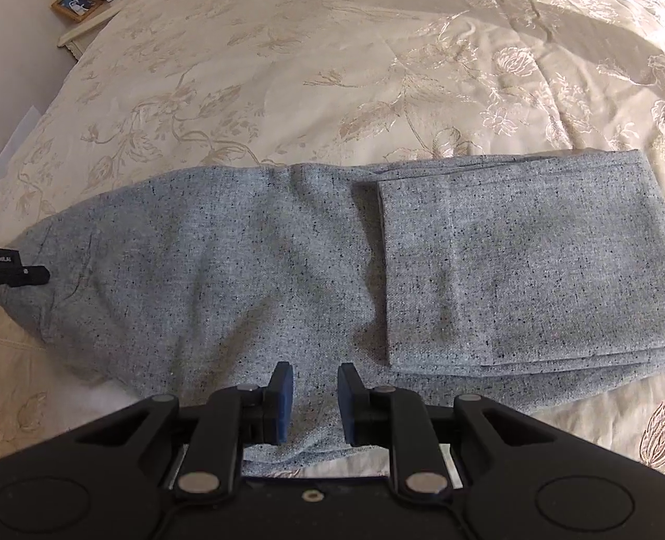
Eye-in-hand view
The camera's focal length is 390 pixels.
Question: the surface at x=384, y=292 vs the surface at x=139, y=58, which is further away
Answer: surface at x=139, y=58

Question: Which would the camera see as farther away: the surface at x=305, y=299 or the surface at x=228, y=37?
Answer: surface at x=228, y=37

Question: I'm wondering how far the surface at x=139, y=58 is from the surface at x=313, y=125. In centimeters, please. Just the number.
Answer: 46.9

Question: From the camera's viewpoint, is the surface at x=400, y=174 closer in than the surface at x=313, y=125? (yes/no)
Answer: Yes.

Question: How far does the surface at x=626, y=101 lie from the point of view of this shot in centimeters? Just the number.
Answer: 30.2

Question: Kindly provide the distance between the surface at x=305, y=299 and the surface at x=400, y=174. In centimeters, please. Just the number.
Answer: 12.6

